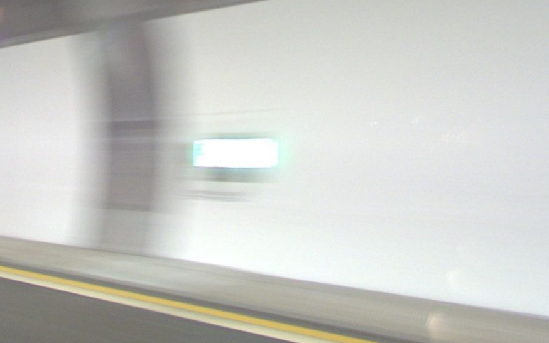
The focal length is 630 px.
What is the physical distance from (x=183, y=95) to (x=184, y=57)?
0.47 metres

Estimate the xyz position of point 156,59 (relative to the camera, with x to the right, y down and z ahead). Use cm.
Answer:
(-152, -141, 791)

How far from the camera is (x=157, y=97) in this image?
26.6 feet

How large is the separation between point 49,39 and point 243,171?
12.3ft

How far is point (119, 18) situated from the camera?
8025 millimetres

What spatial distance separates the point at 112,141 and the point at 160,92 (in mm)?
1038

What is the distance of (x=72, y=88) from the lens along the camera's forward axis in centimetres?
885

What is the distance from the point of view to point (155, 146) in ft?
26.9

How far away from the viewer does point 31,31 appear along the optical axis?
8947mm

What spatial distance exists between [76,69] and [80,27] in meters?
0.62

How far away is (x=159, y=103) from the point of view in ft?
26.5

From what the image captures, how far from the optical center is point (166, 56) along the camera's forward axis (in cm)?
787

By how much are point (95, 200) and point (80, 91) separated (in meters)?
1.57

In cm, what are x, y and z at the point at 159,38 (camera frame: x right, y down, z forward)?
(-148, -166, 787)

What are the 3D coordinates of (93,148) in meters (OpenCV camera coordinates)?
(-2.60, -0.31, 8.76)

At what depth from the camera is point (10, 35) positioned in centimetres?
914

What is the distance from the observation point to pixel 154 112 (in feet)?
26.8
